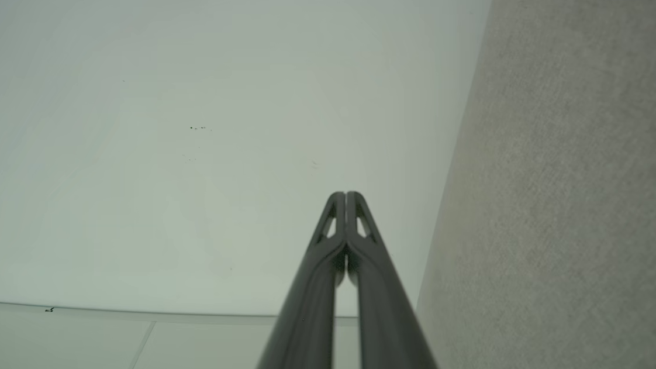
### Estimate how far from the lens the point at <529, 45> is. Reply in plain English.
It's about 225 mm away.

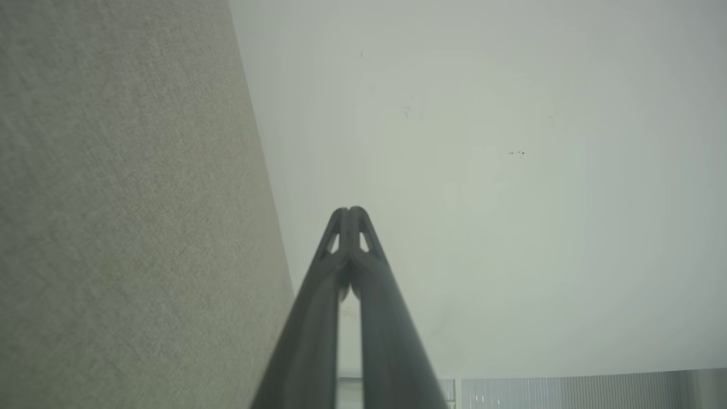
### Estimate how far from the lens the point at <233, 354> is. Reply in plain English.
It's about 289 mm away.

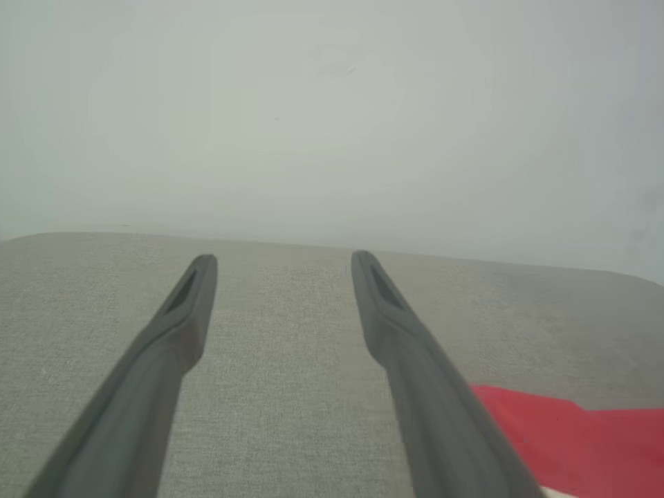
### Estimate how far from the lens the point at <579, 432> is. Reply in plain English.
It's about 293 mm away.

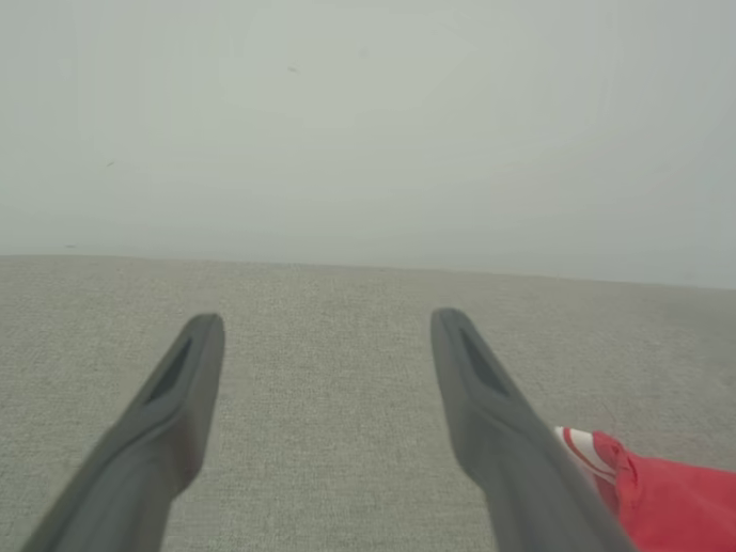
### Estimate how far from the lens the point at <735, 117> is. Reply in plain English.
It's about 667 mm away.

